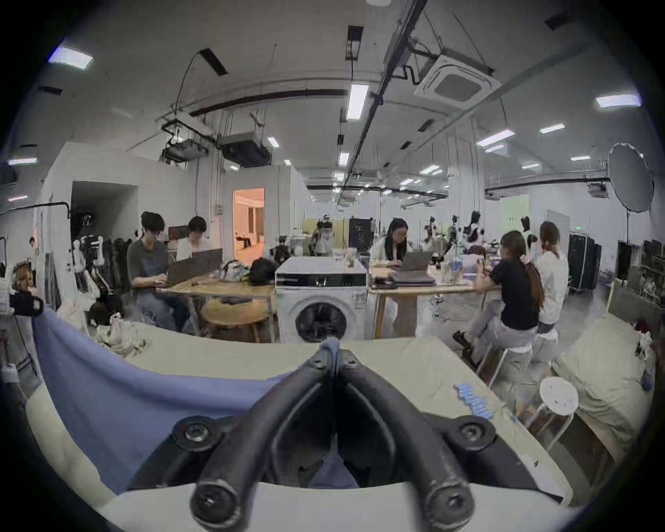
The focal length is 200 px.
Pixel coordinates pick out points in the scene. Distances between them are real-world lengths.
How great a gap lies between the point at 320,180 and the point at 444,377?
25.889 ft

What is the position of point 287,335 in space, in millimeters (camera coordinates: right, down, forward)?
(-306, 477, 1285)

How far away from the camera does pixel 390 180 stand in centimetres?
772.0

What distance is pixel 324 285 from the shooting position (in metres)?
1.208

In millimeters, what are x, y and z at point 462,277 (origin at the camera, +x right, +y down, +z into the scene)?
(1084, 91, 1407)

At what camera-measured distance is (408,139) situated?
667.5 centimetres

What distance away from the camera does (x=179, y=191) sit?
4229 millimetres

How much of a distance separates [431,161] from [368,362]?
775.1 cm

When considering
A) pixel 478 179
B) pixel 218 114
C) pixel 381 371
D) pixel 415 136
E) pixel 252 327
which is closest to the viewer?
pixel 381 371

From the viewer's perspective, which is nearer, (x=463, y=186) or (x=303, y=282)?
(x=303, y=282)

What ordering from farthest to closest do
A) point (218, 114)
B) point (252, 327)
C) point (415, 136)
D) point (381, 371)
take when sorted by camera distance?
point (415, 136) → point (218, 114) → point (252, 327) → point (381, 371)

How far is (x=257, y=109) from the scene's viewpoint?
14.820 ft

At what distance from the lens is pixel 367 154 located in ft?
24.416

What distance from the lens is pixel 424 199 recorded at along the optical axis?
7139mm

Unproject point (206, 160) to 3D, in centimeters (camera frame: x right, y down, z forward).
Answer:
(-379.3, -320.8, 461.2)

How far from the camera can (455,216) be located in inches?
171.10

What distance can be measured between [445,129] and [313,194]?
537.3 centimetres

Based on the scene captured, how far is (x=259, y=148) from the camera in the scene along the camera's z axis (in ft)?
14.775

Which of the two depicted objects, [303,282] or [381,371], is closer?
[381,371]

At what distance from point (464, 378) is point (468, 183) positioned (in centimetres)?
638.2

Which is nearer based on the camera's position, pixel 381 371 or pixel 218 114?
pixel 381 371

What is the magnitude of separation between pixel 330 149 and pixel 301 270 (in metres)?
7.536

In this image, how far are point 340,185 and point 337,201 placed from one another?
2.297 feet
